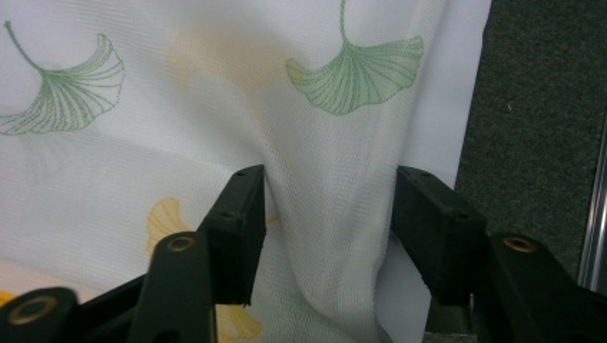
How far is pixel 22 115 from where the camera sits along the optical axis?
0.13m

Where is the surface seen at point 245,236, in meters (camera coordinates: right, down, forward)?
(-0.013, 0.015, 0.071)

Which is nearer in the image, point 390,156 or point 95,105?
point 390,156

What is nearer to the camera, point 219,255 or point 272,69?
point 219,255

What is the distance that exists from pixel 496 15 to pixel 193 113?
89.5cm

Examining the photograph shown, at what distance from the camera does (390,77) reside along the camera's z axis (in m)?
0.12

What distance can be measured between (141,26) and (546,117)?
0.86 metres

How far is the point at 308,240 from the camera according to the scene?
0.09m

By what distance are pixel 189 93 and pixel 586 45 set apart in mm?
978

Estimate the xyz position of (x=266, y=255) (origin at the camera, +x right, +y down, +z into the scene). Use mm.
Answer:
(-11, 26, 95)

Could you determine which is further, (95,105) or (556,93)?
(556,93)

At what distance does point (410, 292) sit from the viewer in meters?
0.10

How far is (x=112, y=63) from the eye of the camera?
0.428ft

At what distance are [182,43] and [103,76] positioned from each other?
0.04m

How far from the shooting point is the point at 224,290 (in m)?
0.07

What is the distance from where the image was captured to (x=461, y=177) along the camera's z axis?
69.6 centimetres

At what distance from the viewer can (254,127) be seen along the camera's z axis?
0.332ft

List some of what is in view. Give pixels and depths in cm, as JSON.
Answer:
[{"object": "fabric", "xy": [329, 236], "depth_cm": 9.2}]
